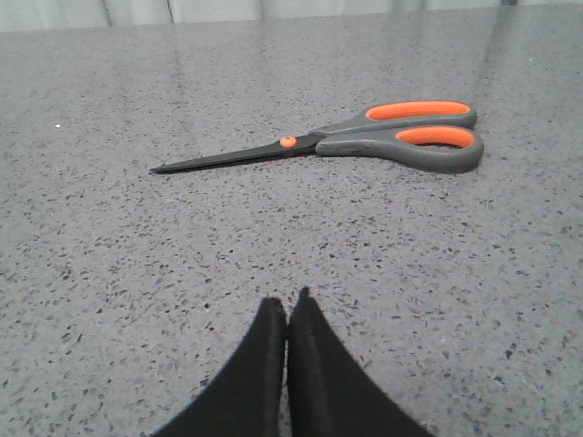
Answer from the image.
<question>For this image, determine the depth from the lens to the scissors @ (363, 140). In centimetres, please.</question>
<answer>27.1 centimetres</answer>
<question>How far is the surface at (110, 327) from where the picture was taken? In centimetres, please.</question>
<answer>17.6 centimetres</answer>
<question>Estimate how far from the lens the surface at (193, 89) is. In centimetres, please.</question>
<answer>37.0 centimetres</answer>
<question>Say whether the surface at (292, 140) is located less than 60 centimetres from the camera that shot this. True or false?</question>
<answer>true</answer>
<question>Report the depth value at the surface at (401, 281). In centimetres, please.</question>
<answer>19.0 centimetres</answer>
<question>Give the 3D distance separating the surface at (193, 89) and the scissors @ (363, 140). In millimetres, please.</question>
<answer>167 millimetres</answer>
